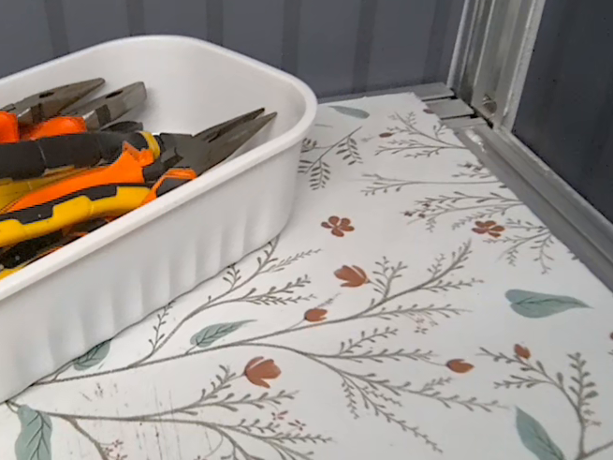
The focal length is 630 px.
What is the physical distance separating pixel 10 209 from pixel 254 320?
12.4 cm

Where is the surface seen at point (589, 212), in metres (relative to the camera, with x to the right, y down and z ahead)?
(0.145, -0.008, 0.392)

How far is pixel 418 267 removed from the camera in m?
0.334

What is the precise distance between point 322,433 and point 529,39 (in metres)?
0.369

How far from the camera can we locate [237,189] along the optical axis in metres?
0.294

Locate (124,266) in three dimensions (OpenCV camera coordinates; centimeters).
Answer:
(-7.9, 1.4, 26.1)

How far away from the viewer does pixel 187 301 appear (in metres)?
0.305

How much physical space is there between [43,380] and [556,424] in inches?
8.05

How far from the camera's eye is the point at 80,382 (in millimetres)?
258

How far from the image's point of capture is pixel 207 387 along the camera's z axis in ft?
0.860

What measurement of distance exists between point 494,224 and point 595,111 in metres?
0.147

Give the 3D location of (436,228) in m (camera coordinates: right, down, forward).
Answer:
(0.063, 0.000, 0.360)

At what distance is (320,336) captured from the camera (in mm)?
292

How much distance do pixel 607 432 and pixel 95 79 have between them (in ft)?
1.024

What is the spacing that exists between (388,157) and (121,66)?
0.176 meters

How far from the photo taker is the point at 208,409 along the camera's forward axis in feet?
0.827

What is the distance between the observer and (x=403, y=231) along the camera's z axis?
1.170 ft

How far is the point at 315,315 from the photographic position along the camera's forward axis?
0.992 feet
